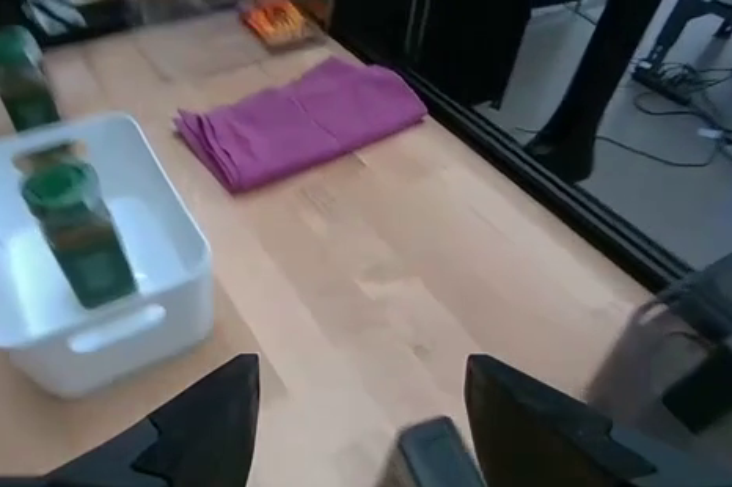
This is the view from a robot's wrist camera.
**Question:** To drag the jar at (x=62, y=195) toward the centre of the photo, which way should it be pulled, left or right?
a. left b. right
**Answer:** b

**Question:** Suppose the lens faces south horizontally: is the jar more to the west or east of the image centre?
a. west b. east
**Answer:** b

